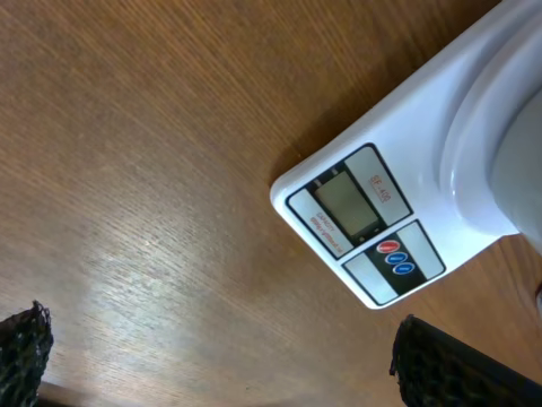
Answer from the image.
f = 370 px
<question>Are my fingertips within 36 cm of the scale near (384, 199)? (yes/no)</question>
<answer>Yes.</answer>
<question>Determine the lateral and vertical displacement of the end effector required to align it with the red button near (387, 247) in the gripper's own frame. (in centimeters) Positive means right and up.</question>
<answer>(10.6, -5.9)</answer>
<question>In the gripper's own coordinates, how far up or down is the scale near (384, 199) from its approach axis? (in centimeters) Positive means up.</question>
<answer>-2.0</answer>
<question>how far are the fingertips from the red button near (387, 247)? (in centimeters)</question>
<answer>18.0</answer>
